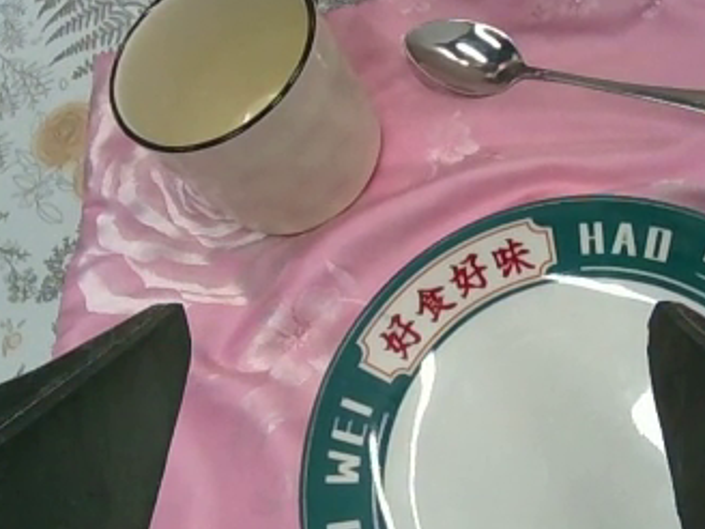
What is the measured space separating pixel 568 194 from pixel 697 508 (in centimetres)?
22.1

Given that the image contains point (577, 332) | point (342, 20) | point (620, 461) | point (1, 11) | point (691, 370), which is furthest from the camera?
point (1, 11)

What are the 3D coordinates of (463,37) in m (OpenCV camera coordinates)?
(0.050, -0.102, 0.372)

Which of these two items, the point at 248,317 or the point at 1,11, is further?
the point at 1,11

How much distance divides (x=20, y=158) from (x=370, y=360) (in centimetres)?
25.4

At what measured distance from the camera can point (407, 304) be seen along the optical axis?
328mm

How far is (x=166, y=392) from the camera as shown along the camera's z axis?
142 mm

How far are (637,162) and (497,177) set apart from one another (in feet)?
0.185

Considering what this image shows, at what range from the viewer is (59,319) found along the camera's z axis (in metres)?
0.377

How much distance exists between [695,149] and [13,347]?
322 mm

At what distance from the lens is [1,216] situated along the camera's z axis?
45.6 cm

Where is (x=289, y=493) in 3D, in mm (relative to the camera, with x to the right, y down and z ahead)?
(-23, 85, 324)

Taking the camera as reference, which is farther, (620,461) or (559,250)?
(559,250)

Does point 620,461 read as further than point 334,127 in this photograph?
No

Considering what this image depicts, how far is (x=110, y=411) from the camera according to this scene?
0.117 metres

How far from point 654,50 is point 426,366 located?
16.7 centimetres

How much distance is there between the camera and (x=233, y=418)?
34.4cm

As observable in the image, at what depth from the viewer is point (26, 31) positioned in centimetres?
51.2

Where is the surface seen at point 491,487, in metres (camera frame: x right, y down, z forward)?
(0.050, 0.079, 0.301)

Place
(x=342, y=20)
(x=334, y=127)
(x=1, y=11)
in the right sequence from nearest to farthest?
(x=334, y=127) → (x=342, y=20) → (x=1, y=11)

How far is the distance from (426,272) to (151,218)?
143mm

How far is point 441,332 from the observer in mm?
327

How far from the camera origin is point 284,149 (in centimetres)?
32.2
